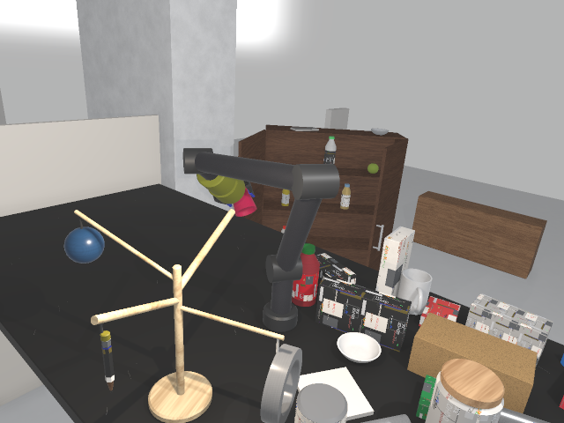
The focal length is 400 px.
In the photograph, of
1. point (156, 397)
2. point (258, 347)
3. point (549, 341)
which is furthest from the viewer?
point (549, 341)

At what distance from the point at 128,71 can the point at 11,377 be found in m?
1.26

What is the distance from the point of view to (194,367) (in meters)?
0.73

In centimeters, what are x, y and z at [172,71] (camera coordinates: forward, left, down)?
(153.2, 41.6, -53.0)

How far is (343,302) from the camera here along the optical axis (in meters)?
0.83

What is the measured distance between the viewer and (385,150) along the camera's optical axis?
182.9 centimetres

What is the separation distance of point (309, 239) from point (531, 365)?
1791 millimetres

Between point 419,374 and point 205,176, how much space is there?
23.69 inches

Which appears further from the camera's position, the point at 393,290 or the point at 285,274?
the point at 393,290

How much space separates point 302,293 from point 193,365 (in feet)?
0.96

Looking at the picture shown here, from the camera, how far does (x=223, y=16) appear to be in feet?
5.39

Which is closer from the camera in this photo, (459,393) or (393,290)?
(459,393)

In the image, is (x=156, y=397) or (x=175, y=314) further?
(x=156, y=397)

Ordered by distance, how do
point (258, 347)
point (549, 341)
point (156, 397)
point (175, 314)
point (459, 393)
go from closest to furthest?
1. point (459, 393)
2. point (175, 314)
3. point (156, 397)
4. point (258, 347)
5. point (549, 341)

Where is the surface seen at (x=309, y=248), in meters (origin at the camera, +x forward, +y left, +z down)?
(0.895, -0.062, 0.083)

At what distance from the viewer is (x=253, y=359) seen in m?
0.76

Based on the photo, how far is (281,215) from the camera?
8.008 feet

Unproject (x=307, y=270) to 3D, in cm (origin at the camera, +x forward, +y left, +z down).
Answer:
(89.5, -5.8, 13.0)

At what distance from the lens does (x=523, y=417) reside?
2.088 ft

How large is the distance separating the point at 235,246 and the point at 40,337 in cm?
55.3

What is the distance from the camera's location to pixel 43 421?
140.9 centimetres

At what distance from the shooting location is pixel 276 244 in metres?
1.23

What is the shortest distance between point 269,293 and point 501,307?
0.51 metres
